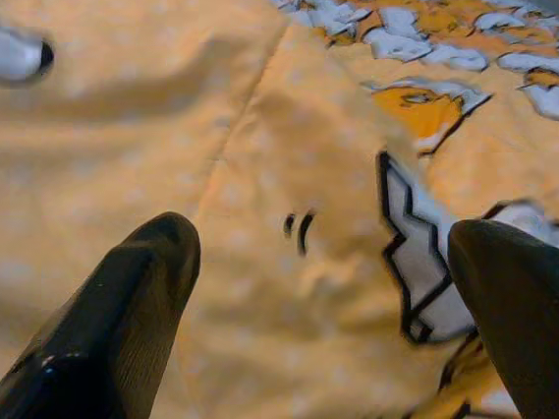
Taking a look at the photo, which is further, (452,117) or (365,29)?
(365,29)

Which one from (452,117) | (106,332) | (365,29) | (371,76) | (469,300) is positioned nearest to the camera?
(106,332)

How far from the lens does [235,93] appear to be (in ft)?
0.753

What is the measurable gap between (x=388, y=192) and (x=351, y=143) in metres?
0.034

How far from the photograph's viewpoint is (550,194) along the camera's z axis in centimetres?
27.7

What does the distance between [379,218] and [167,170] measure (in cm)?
11.6

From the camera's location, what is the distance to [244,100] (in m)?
0.229

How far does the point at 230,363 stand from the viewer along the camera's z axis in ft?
0.652

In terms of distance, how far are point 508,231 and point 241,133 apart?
0.537 ft

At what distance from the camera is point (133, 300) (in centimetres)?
6.6

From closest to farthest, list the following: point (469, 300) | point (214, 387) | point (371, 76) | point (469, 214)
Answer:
point (469, 300) < point (214, 387) < point (469, 214) < point (371, 76)

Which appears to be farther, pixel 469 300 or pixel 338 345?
pixel 338 345

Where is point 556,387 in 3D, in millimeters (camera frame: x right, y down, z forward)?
(48, 31, 68)

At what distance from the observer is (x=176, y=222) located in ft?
0.322

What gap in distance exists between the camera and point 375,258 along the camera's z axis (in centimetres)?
21.3

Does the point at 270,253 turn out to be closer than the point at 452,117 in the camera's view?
Yes

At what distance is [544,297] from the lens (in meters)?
0.068

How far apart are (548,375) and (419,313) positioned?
0.144 metres

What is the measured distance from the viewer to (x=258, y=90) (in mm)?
228

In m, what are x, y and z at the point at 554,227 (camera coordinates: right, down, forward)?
(0.182, 0.012, 0.256)

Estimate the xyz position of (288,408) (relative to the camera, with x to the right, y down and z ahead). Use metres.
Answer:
(0.004, 0.098, 0.198)

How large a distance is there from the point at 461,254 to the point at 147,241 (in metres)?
0.075

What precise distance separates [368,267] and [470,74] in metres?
0.358
